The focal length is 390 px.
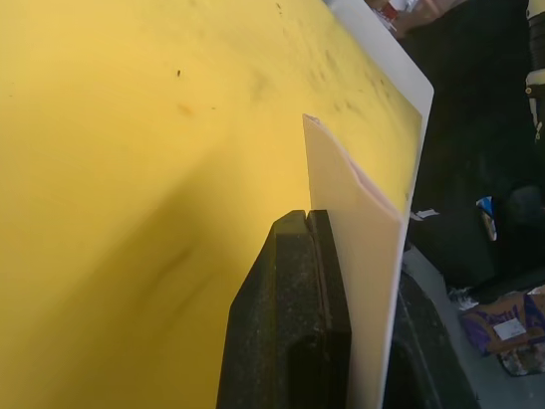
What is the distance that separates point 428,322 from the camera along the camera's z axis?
62 millimetres

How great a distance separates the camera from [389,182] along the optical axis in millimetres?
282

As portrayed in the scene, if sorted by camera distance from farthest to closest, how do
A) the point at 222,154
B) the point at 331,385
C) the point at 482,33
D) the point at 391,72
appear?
the point at 482,33 > the point at 391,72 > the point at 222,154 > the point at 331,385

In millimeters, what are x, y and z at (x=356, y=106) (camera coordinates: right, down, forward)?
(65, -76, 303)

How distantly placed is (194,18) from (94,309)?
0.168m

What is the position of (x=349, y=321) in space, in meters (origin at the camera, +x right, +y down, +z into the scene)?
(0.012, 0.018, 0.061)

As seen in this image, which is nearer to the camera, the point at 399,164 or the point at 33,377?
the point at 33,377

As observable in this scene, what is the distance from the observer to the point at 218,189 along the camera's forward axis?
0.537ft

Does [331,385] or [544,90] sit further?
[544,90]

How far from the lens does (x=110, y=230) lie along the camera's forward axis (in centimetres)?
12.3

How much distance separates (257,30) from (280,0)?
7.4 centimetres

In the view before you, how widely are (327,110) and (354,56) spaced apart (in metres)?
0.128

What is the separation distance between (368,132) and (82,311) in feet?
0.792

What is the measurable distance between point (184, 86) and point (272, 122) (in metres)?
0.053

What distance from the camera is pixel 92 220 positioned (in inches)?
4.77

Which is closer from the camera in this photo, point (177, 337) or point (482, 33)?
point (177, 337)

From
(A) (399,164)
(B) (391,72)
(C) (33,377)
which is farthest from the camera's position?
(B) (391,72)

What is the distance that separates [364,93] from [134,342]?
281 mm

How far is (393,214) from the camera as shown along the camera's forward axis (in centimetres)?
5.5

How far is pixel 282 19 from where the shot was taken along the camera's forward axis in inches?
11.46

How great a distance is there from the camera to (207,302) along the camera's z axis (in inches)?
5.28

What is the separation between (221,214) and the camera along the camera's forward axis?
0.518 feet

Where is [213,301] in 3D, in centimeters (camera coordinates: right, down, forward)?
(-2.0, 3.3, 13.6)
